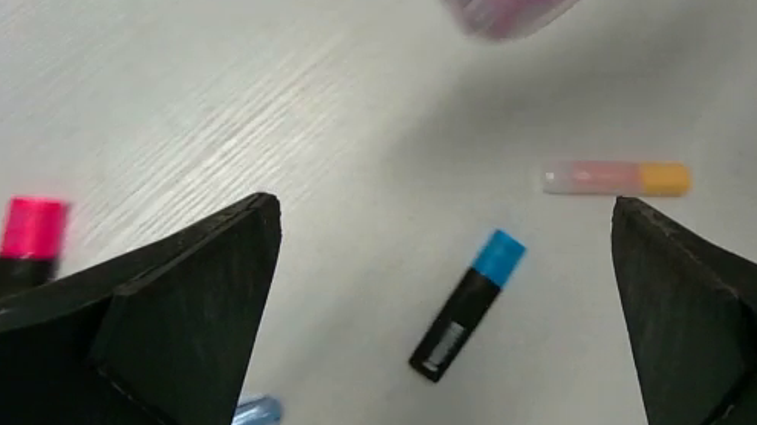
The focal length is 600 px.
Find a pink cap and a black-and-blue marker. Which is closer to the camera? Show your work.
Pink cap: pixel (32, 236), depth: about 32.8 cm
Black-and-blue marker: pixel (467, 304), depth: about 38.8 cm
Depths: 32.8 < 38.8
Closer to the camera: pink cap
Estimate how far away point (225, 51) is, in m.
0.391
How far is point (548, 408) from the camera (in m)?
0.403
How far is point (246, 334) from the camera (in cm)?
12.9
